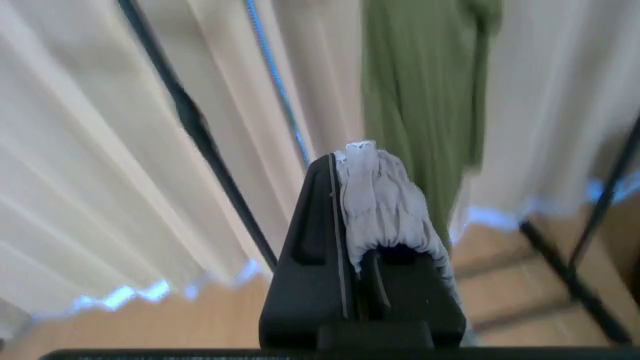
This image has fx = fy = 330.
<question>Quick one: depth of the point at x=596, y=220?</question>
<answer>73.3 cm</answer>
<question>Quick one: depth of the point at x=16, y=231?</question>
<answer>93.9 cm</answer>
<question>Quick one: depth of the point at x=540, y=144?</question>
<answer>90.0 cm</answer>
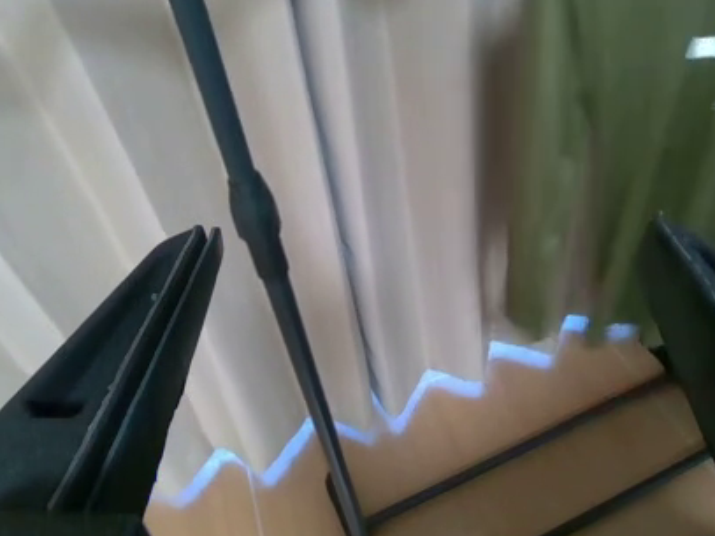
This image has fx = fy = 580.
<question>Quick one: depth of the point at x=269, y=424?</question>
<answer>106.2 cm</answer>
<question>Quick one: depth of the point at x=234, y=433?</question>
<answer>105.5 cm</answer>
<question>Quick one: depth of the point at x=390, y=480?</question>
<answer>108.7 cm</answer>
